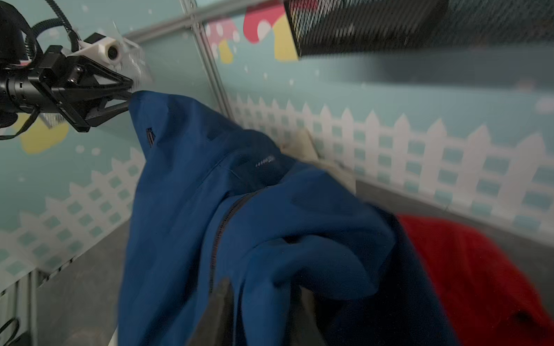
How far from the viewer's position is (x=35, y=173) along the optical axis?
1.807ft

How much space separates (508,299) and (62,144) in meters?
0.91

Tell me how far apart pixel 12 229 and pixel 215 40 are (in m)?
0.75

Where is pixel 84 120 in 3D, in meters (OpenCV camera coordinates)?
(-0.274, -0.070, 0.308)

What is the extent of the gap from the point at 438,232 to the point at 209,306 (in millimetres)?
445

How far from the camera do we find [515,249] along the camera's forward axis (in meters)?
0.42

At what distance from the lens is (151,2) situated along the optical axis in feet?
2.08

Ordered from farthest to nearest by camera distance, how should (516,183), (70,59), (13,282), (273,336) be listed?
(13,282), (516,183), (70,59), (273,336)

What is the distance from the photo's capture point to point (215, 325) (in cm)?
7.1

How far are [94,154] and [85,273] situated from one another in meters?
0.30

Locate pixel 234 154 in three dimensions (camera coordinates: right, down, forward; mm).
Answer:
(-49, -21, 265)

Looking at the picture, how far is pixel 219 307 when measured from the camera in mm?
78

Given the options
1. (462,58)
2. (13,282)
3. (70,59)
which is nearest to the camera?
(70,59)

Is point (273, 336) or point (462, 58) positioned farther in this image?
point (462, 58)

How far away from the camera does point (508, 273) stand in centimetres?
33.5

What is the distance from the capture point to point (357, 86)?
531 mm

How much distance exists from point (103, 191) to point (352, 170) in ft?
2.44

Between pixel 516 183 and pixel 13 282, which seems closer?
pixel 516 183

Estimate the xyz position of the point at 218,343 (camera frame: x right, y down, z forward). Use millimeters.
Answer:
(-17, 45, 68)

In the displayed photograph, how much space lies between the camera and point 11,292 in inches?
21.97

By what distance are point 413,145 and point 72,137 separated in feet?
2.79

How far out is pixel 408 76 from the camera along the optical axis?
45.6cm
